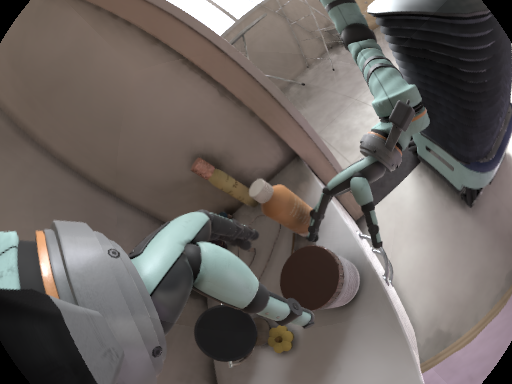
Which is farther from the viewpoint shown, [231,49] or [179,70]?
[179,70]

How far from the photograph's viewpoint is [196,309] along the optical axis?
404 millimetres

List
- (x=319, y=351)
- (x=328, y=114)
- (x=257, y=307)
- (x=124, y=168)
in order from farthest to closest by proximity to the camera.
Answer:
(x=328, y=114) > (x=124, y=168) > (x=319, y=351) > (x=257, y=307)

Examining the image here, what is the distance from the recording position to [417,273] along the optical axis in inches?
15.58

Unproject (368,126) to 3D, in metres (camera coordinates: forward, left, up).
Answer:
(0.843, -0.651, 0.379)

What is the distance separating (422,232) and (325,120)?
974mm

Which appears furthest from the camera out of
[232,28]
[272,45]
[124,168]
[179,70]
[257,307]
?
[272,45]

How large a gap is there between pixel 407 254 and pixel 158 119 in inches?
34.52

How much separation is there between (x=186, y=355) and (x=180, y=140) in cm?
52.7

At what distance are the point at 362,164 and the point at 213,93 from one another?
315 mm

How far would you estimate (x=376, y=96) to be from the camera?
0.197 m

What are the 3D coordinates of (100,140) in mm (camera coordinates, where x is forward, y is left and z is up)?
(322, 399, 132)

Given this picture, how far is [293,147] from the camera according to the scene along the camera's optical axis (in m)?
0.412

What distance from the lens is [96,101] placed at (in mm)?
260

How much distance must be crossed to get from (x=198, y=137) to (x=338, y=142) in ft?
2.870

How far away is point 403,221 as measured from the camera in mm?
525

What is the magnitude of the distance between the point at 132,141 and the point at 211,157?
0.210m

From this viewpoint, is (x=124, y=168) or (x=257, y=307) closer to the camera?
(x=257, y=307)

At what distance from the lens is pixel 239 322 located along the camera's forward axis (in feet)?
0.814

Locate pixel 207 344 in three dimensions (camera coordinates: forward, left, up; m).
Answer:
(0.210, 0.080, -0.251)

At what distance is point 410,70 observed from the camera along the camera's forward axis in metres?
0.235

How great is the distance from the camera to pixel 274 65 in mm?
1793
